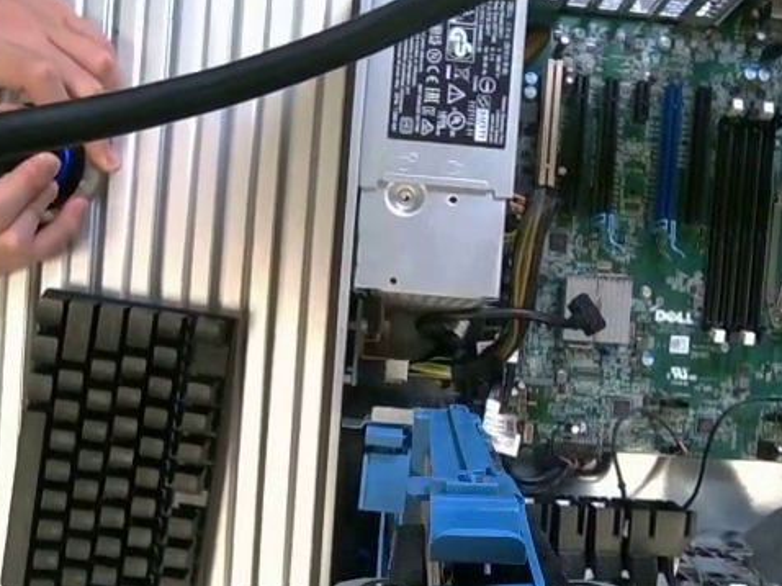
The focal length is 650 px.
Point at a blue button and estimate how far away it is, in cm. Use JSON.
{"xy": [66, 167], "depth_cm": 40.3}
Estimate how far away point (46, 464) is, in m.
0.406
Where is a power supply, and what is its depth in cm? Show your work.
Location: (437, 130)
Edges: (360, 138), (515, 150)
Apparent span = √((515 - 360)² + (150 - 138)²) = 155 px
Real span ≈ 6.6 cm
Distance = focal length × real span / apparent span = 650 × 6.6 / 155 = 27.7 cm
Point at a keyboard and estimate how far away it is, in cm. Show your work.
Location: (103, 490)
Edges: (13, 510), (201, 536)
Apparent span = √((201 - 13)² + (536 - 510)²) = 190 px
Real span ≈ 11.9 cm
Distance = focal length × real span / apparent span = 650 × 11.9 / 190 = 40.7 cm
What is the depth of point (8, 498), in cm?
43.7
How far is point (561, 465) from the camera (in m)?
0.430
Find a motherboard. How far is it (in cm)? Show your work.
Location: (714, 213)
Edges: (720, 457), (742, 26)
Apparent span = √((742 - 720)² + (457 - 26)²) = 432 px
Real span ≈ 29.2 cm
Distance = focal length × real span / apparent span = 650 × 29.2 / 432 = 43.9 cm
